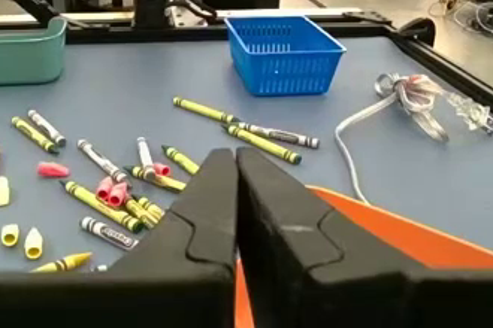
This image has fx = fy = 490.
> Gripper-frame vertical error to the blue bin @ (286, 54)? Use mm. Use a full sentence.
For the arm to point straight at the blue bin @ (286, 54), its up/down shift in the gripper's frame is 83 mm down.
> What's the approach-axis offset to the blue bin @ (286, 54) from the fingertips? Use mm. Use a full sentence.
The approach depth from the fingertips to the blue bin @ (286, 54) is about 411 mm.
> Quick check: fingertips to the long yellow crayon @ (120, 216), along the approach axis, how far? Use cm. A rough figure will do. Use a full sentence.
To be level with the long yellow crayon @ (120, 216), the gripper must still advance 20 cm.
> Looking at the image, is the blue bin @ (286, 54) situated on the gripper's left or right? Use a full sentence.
Aligning the TCP with the blue bin @ (286, 54) requires a shift to the right.
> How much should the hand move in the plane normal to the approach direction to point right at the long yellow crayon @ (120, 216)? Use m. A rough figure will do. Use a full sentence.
In the gripper's frame, pointing the fingers straight at the long yellow crayon @ (120, 216) calls for a shift of 0.06 m left and 0.15 m down.
